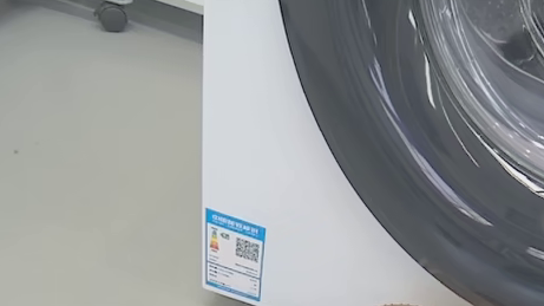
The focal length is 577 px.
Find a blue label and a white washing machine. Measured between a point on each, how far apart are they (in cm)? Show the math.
Blue label: pixel (232, 255), depth ≈ 59.2 cm
White washing machine: pixel (264, 126), depth ≈ 47.9 cm
Offset in the image plane ≈ 12.2 cm
Depth offset = 59.2 − 47.9 = 11.3 cm
Straight-line distance = √(offset in the image plane² + depth offset²) = √(12.2² + 11.3²) = 16.6 cm
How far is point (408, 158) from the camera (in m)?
0.390
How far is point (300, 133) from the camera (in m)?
0.473
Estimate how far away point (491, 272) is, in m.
0.378
